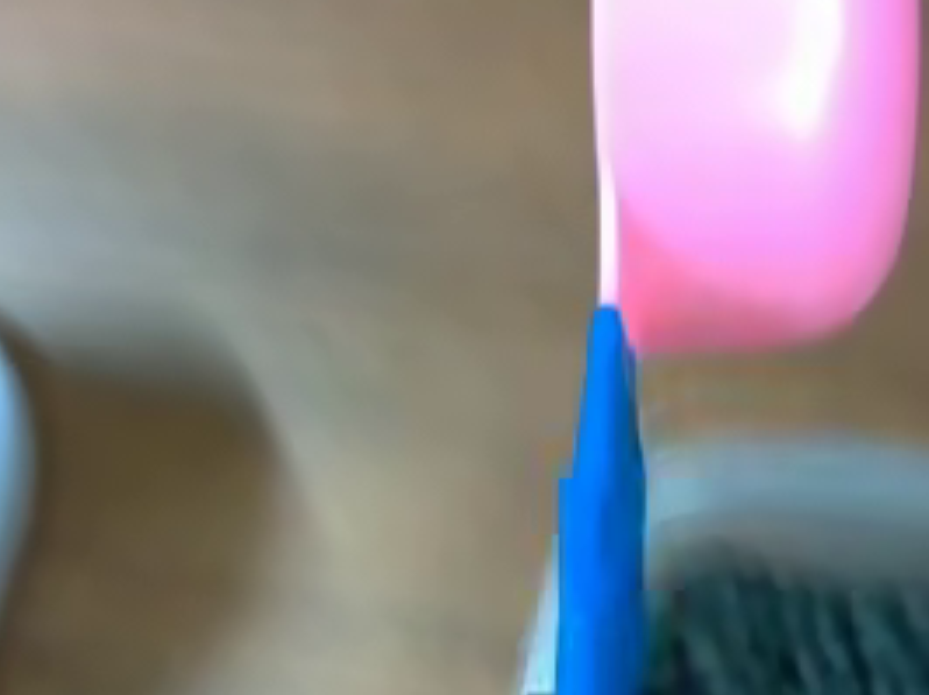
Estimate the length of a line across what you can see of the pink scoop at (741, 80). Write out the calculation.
Physical size ≈ 3.5 cm
Edges: (595, 80), (916, 80)
Apparent size = 916 − 595 = 321 px
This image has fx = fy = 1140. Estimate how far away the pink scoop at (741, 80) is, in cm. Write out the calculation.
Distance from the camera = focal length × physical size / apparent size = 1140 × 3.5 / 321 = 12.4 cm
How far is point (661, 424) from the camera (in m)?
0.322
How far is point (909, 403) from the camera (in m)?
0.317
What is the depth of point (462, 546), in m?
0.315
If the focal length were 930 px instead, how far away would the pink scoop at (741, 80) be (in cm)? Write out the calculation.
Distance from the camera = focal length × physical size / apparent size = 930 × 3.5 / 321 = 10.1 cm
